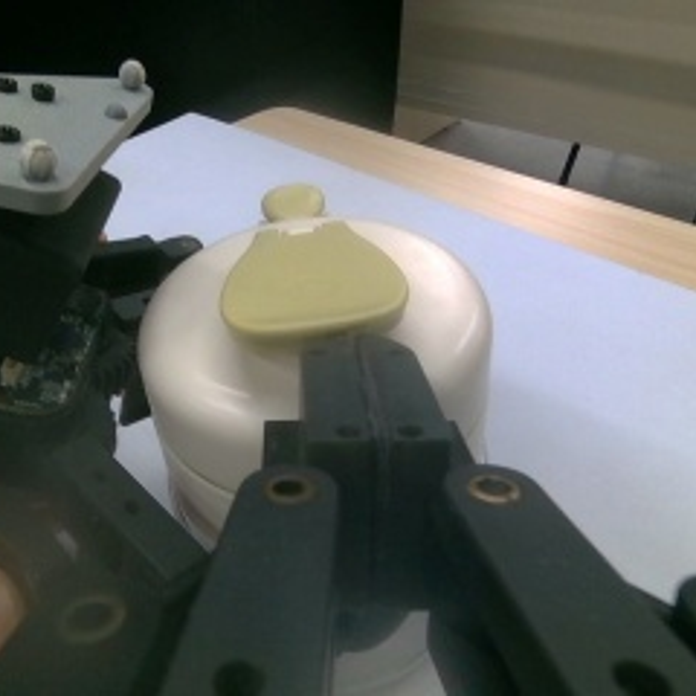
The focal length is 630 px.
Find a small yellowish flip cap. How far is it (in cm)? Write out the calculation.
Position in the image: (314, 282)
Edge pixels: (225, 292), (397, 269)
Size in the image = sqrt((397 - 225)^2 + (292 - 269)^2) = 174 px
True size: about 3.2 cm
Distance = focal length * true size / size in the image = 630 * 3.2 / 174 = 11.6 cm
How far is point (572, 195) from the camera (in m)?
0.428
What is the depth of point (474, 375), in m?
0.110
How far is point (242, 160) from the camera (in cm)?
46.8
